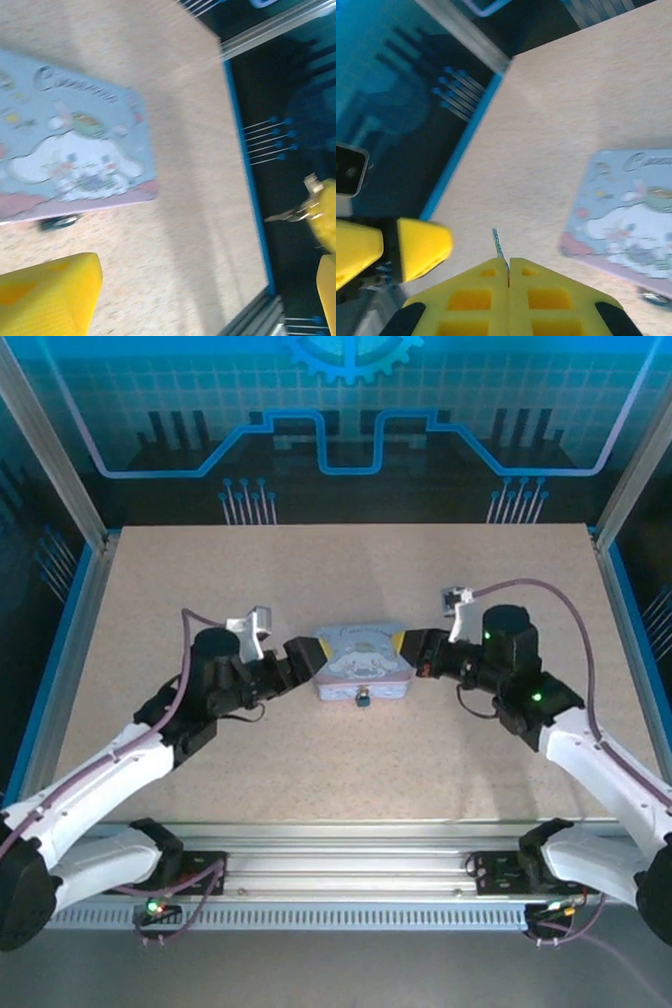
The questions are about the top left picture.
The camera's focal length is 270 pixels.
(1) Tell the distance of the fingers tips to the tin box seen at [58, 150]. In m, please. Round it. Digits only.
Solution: 0.18
